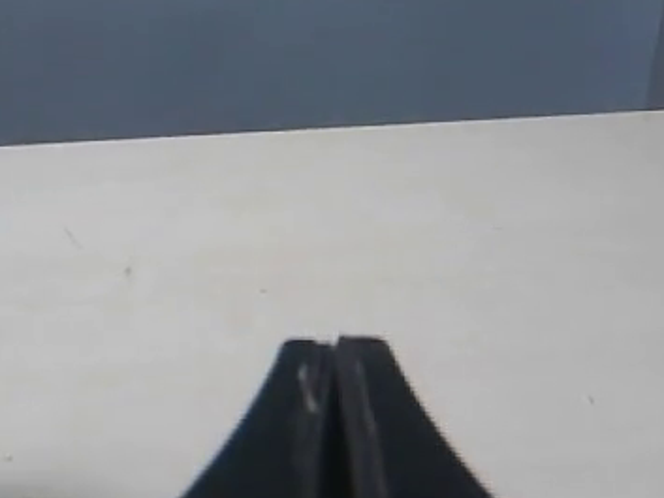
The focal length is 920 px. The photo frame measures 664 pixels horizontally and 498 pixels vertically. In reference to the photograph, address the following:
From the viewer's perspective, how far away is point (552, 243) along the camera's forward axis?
1.901 feet

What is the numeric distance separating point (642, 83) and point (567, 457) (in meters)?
0.69

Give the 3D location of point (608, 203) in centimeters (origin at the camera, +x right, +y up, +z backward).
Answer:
(18.5, 3.0, -61.9)

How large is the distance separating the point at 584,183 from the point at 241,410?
308mm

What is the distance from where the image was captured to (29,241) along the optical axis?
23.34 inches

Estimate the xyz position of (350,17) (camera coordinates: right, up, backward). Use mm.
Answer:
(19, 236, -930)

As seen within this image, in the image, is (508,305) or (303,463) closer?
(303,463)

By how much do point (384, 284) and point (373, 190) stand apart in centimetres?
11.0

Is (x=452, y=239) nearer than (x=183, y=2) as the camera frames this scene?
Yes

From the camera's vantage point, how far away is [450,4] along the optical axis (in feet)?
3.07

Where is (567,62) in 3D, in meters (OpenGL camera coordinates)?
(0.255, 0.202, -0.991)

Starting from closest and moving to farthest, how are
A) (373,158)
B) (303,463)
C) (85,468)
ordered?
(303,463) → (85,468) → (373,158)

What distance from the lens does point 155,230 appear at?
1.970 feet

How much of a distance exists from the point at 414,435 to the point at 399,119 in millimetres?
927

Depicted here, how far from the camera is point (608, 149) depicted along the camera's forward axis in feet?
2.24

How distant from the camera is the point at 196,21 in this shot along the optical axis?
0.91 meters

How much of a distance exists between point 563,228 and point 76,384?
31.0cm

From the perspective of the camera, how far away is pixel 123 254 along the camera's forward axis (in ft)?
1.90

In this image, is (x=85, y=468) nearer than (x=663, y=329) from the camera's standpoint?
Yes

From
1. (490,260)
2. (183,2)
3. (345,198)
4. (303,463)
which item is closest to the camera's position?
(303,463)

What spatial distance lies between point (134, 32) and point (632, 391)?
24.87 inches

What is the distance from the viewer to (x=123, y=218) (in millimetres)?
614

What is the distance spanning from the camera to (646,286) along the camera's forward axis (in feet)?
1.77
